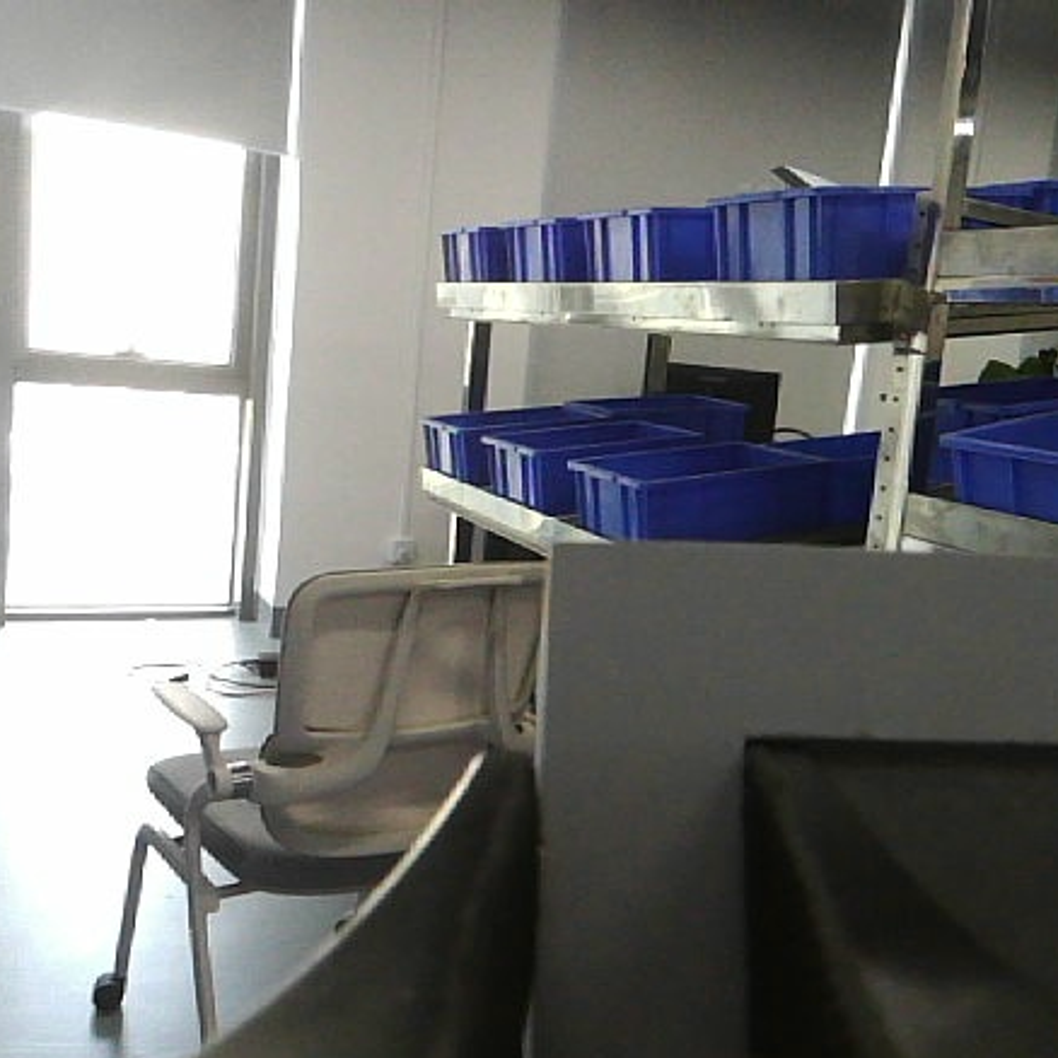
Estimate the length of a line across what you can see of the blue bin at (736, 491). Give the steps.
Physical span ≈ 52.0 cm
Edges: (580, 491), (824, 491)
Span in pixels = 824 - 580 = 244 px
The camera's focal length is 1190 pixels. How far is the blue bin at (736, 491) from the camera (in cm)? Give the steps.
Depth = focal length × physical span / span in pixels = 1190 × 52.0 / 244 = 253.6 cm
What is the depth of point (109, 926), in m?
2.303
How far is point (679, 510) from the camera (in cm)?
241.9
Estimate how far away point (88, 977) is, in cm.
213.4
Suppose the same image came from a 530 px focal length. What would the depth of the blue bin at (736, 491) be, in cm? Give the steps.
Depth = focal length × physical span / span in pixels = 530 × 52.0 / 244 = 113.0 cm
